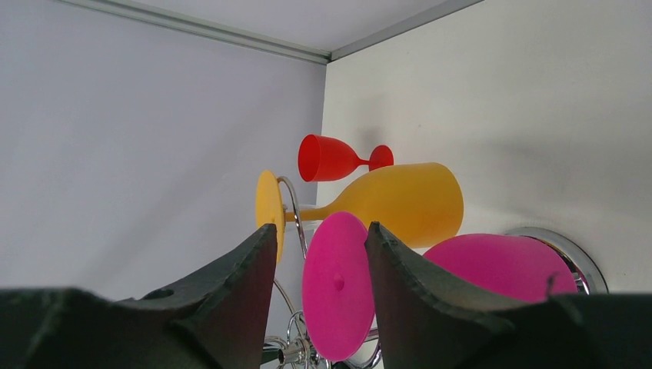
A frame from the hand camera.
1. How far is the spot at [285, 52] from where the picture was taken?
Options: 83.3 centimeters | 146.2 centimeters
83.3 centimeters
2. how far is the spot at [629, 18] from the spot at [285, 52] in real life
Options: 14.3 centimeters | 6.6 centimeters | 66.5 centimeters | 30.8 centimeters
66.5 centimeters
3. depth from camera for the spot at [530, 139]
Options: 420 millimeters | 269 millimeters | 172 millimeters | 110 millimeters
420 millimeters
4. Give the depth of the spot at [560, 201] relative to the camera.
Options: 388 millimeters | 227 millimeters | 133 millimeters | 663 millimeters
388 millimeters
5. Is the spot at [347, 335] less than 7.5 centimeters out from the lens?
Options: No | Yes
No
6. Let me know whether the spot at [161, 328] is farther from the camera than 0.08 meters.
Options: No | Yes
No
